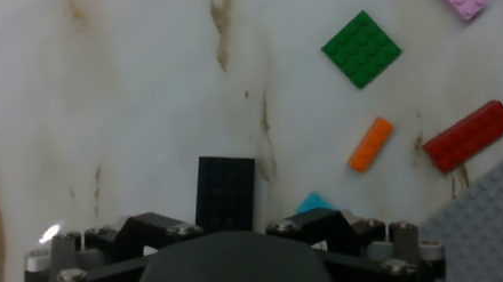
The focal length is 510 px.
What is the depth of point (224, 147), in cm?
29.4
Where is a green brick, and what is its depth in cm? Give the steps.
Location: (360, 48)
Edges: (341, 29), (381, 71)
Size in the image = sqrt((381 - 341)**2 + (71 - 29)**2) = 58 px
Actual size ~ 3.2 cm
Depth = focal length * actual size / size in the image = 510 * 3.2 / 58 = 28.1 cm
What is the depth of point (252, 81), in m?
0.292
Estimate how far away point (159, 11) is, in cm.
29.1
